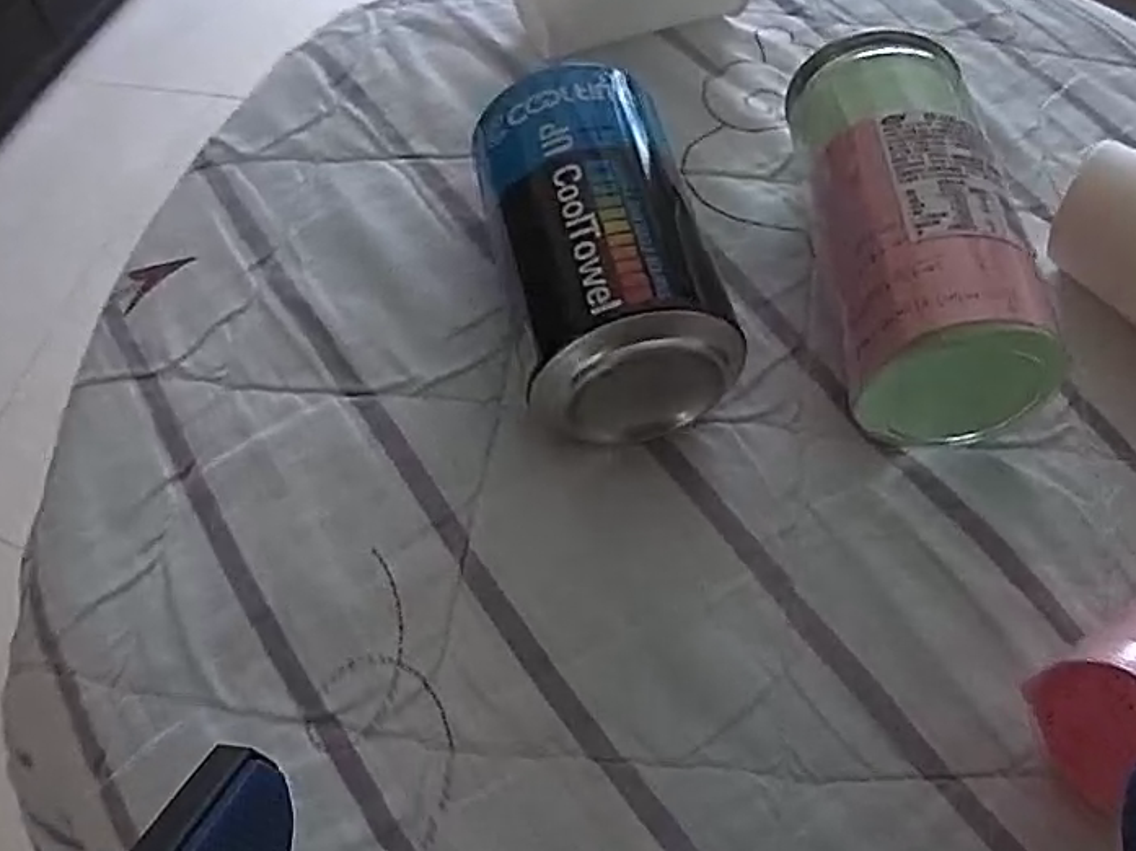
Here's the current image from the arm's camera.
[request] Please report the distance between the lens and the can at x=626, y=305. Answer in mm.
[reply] 265 millimetres
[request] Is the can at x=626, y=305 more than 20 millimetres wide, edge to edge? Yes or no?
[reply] yes
